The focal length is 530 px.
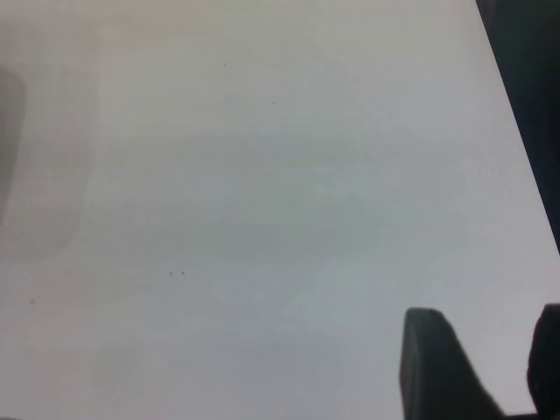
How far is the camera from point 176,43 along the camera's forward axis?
540mm

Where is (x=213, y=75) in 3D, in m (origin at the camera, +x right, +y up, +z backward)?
(-0.061, 0.137, -0.525)

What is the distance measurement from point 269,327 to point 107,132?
0.23 meters

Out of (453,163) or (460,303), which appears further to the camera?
(453,163)

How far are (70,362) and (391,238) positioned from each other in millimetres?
275

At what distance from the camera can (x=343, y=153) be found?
496 mm

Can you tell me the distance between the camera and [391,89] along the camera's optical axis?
20.98 inches

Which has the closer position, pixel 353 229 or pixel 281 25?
pixel 353 229

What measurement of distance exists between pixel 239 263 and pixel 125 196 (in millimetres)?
116

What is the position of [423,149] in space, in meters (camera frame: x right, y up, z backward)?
(0.139, 0.062, -0.504)

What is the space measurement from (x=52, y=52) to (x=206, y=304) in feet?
0.98

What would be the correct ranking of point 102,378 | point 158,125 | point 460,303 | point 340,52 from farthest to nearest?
point 340,52 > point 158,125 > point 460,303 > point 102,378

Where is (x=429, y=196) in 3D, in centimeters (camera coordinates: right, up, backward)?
(13.9, 1.6, -48.2)

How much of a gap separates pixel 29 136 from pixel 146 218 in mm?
135

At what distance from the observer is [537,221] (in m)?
0.48

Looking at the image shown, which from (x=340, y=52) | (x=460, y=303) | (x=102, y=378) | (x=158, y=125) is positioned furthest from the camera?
(x=340, y=52)

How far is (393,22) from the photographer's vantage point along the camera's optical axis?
0.57 meters

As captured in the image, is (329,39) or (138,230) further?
(329,39)

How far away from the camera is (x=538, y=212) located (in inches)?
19.00

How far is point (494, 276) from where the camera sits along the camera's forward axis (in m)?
0.45

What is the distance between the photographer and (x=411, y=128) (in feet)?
1.69

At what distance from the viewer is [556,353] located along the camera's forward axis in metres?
0.12

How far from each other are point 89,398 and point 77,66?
12.21 inches
